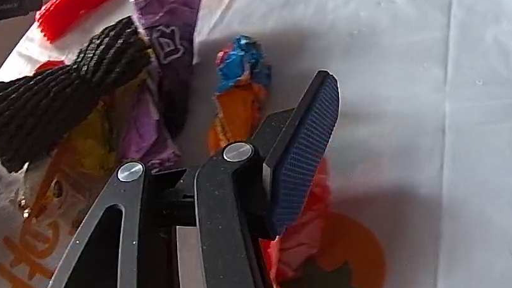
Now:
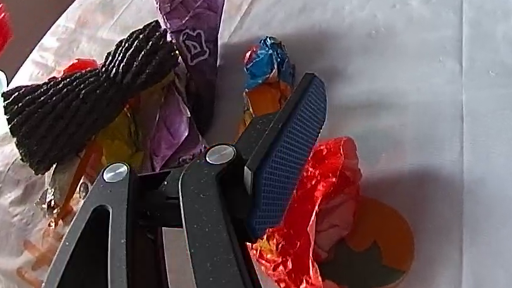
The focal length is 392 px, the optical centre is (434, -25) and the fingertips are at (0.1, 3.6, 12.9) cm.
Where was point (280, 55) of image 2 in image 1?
[253, 56]
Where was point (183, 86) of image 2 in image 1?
[156, 85]
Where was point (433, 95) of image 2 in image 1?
[415, 104]
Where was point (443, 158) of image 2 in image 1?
[422, 174]
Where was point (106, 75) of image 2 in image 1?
[77, 73]
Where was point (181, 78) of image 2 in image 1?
[154, 77]
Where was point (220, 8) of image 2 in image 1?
[197, 3]
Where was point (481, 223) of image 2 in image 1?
[460, 246]
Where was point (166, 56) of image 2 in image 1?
[138, 54]
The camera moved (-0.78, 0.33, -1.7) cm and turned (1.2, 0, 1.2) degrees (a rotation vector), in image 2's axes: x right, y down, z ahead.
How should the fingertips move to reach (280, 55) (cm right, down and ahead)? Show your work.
Same point in image 1: (253, 56)
Lens distortion: too large to triangulate
Depth ≈ 20.8 cm
Right of the camera ≈ -8.8 cm
Down from the camera ≈ 4.5 cm
From the fingertips = (right, down, depth) - fingertips = (-8.8, 4.5, 20.8) - (0.1, 3.6, 12.9) = (-8.9, 0.9, 7.9) cm
Is that point where the fingertips would close? no
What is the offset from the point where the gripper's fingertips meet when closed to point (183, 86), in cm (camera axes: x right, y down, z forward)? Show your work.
Same point in image 1: (156, 85)
Lens distortion: too large to triangulate
Depth ≈ 18.7 cm
Right of the camera ≈ -14.5 cm
Down from the camera ≈ 6.4 cm
From the fingertips = (right, down, depth) - fingertips = (-14.5, 6.4, 18.7) - (0.1, 3.6, 12.9) = (-14.6, 2.8, 5.8) cm
Is that point where the fingertips would close? no
